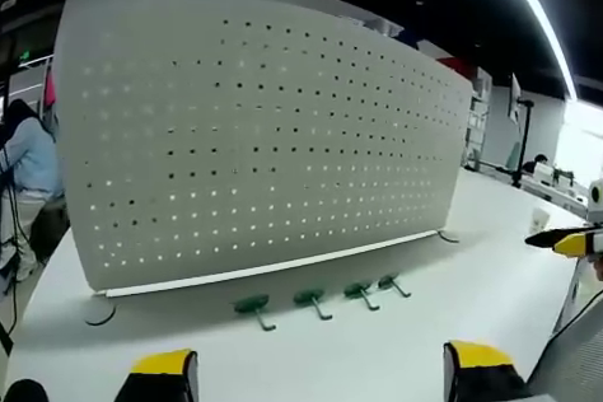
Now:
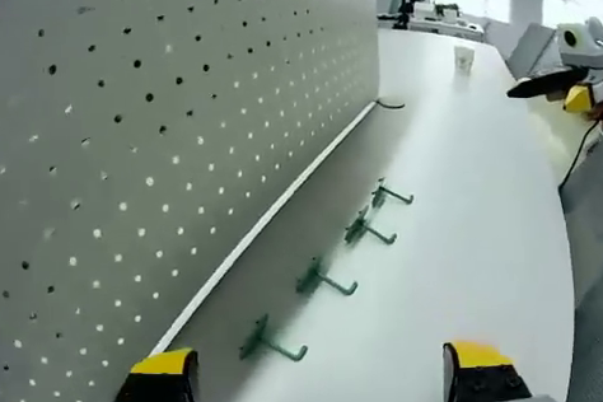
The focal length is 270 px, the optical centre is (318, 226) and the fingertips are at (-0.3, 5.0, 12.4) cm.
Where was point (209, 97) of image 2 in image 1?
[288, 167]
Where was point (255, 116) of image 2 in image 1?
[313, 194]
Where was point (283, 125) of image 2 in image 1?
[332, 210]
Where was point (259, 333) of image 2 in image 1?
[256, 305]
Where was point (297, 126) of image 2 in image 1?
[343, 216]
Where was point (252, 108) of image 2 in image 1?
[313, 188]
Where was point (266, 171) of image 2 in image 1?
[306, 232]
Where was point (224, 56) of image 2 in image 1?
[308, 148]
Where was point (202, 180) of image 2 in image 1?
[262, 211]
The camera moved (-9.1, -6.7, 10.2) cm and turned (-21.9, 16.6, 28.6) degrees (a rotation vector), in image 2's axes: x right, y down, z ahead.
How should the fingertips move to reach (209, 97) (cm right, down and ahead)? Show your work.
Match in image 1: (288, 167)
Lens distortion: too large to triangulate
Depth by eye ≈ 17.7 cm
Right of the camera ≈ -8.4 cm
Down from the camera ≈ -9.9 cm
From the fingertips = (right, down, depth) - fingertips = (-8.4, -9.9, 17.7) - (-0.3, 5.0, 12.4) = (-8.1, -14.9, 5.3) cm
Between the fingers? no
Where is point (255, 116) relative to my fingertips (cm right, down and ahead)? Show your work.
Match in image 1: (313, 194)
Lens distortion: too large to triangulate
Depth by eye ≈ 23.0 cm
Right of the camera ≈ -5.9 cm
Down from the camera ≈ -10.2 cm
From the fingertips = (right, down, depth) - fingertips = (-5.9, -10.2, 23.0) - (-0.3, 5.0, 12.4) = (-5.6, -15.2, 10.6) cm
Between the fingers? no
